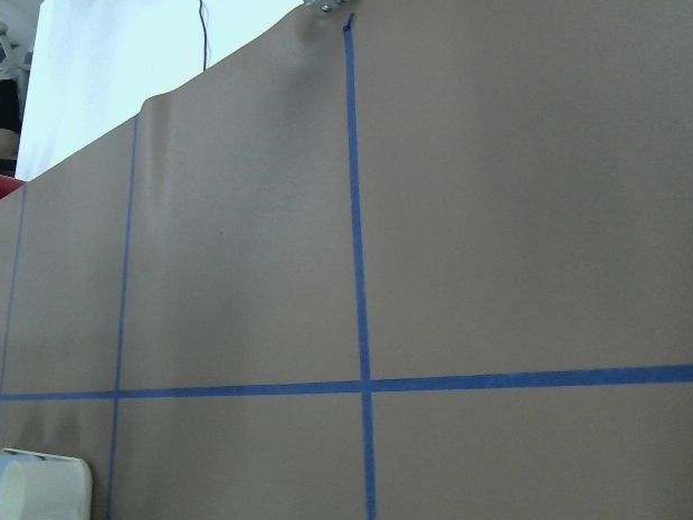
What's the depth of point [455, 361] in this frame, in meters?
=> The camera is 0.379m from point [455, 361].
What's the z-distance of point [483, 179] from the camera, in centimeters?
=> About 39.1cm from the camera.
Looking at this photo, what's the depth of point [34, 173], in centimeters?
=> Somewhere near 127.2cm.
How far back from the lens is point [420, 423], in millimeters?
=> Somewhere near 388mm.
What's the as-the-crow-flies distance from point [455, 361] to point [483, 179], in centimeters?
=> I get 13.8cm.
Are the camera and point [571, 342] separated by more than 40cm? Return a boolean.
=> False
